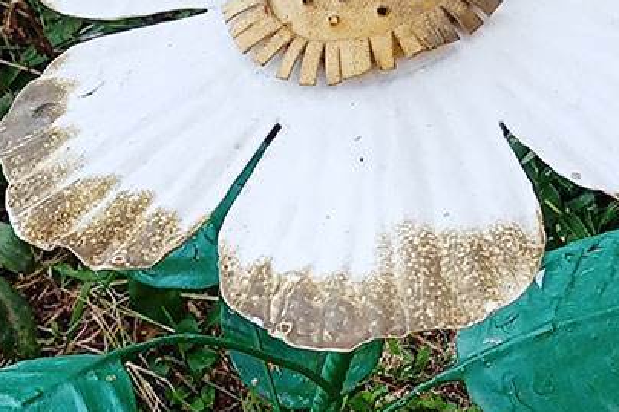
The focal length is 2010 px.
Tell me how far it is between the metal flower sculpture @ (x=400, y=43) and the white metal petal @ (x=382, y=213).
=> 9.8 cm.
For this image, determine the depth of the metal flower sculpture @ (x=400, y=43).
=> 111.1 cm.
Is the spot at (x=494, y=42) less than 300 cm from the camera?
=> Yes.
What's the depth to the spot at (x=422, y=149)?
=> 110.7 cm.
